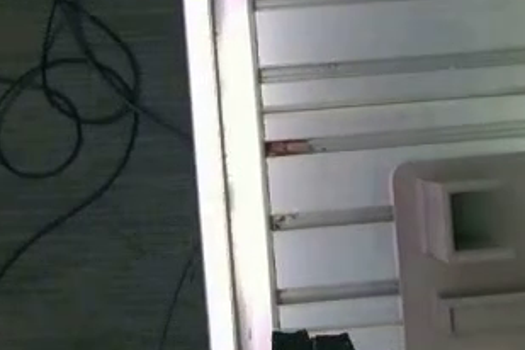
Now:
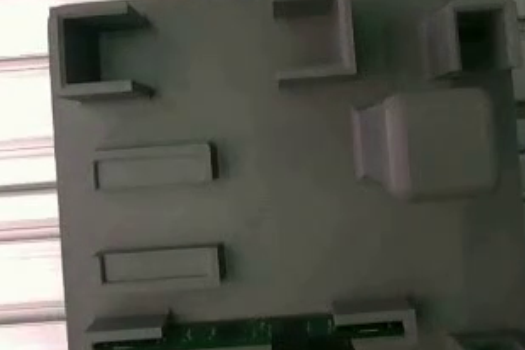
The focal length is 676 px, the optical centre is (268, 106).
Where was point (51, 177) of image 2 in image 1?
[387, 317]
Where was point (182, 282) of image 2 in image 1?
out of view
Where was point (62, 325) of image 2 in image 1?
out of view
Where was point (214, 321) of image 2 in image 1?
out of view
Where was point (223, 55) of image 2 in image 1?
out of view
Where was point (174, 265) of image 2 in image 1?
out of view
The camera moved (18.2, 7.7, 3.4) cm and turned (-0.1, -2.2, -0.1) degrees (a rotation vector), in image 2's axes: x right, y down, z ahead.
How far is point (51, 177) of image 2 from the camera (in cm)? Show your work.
In image 1: (387, 317)
Lens distortion: small
Corrected for the turn = (387, 317) rotated by (0.1, 2.2, 0.1) degrees = (414, 318)
Parallax in x = 414 - 51 = 363 px
Pixels from centre = 414 - 268 = 146 px
Depth = (focal length * move right - pixels from centre * move ahead) / parallax = (676 * 18.2 - 146 * 3.4) / 363 = (12303.2 - 496.4) / 363 = 11806.8 / 363 = 32.5 cm
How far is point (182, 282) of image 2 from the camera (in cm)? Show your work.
In image 1: out of view, so can't triangulate
Estimated depth ~ 30.0 cm
